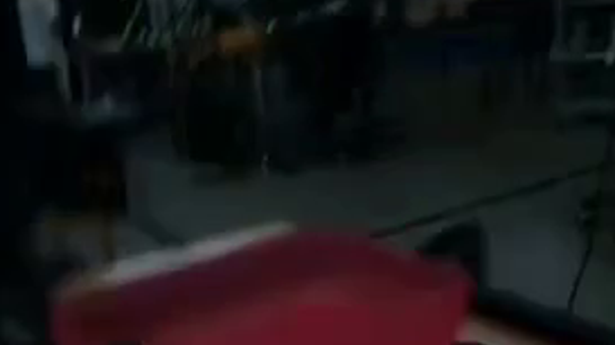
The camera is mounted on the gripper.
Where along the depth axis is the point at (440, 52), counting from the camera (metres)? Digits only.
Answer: 4.97
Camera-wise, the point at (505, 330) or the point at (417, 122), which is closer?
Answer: point at (505, 330)
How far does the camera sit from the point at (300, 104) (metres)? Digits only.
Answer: 4.89
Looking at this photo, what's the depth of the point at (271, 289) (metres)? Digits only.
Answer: 0.65
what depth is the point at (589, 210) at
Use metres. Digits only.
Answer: 3.46
